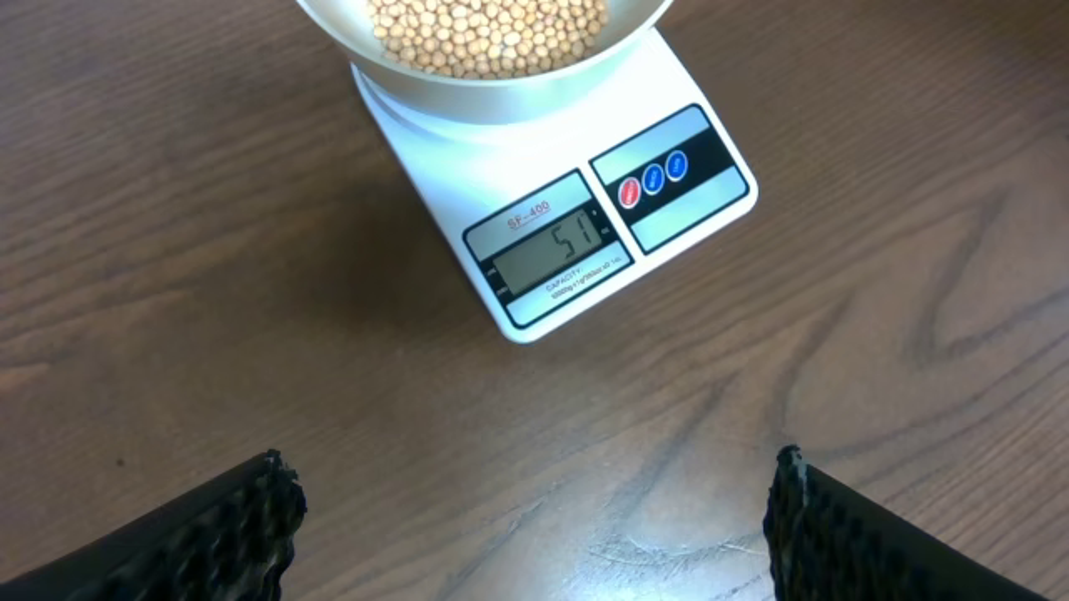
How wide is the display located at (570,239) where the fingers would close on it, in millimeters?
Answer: I'd put it at 21 millimeters.
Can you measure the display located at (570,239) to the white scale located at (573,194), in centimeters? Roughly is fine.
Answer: Just about 2 centimeters.
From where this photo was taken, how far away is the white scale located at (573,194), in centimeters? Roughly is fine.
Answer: It's about 27 centimeters away.
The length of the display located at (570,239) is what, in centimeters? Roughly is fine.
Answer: Probably 5 centimeters.
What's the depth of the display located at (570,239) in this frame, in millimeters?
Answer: That's 269 millimeters.
